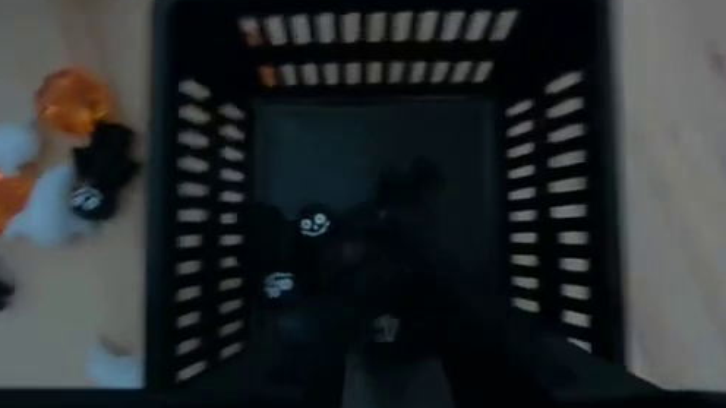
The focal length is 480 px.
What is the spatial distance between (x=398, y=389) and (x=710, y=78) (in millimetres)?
154

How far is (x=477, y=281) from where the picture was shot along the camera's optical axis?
0.162 meters

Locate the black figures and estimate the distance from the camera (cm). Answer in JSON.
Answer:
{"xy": [419, 186], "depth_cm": 16.4}

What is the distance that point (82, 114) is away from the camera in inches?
6.43

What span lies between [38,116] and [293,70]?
96 mm

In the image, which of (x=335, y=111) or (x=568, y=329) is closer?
(x=568, y=329)

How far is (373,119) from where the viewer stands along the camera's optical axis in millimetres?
165

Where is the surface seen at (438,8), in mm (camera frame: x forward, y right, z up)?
(122, 19, 50)

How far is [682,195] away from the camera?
0.170 metres

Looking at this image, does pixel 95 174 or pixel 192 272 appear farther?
pixel 95 174

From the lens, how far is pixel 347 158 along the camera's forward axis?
0.540ft

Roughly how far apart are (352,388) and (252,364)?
0.344ft

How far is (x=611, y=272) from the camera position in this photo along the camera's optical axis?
115 mm

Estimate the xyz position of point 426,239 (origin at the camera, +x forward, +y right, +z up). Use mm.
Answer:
(163, 21, -12)

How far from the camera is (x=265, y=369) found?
0.062 metres

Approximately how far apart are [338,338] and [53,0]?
17.1 centimetres

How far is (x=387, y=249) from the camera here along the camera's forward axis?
15.5cm
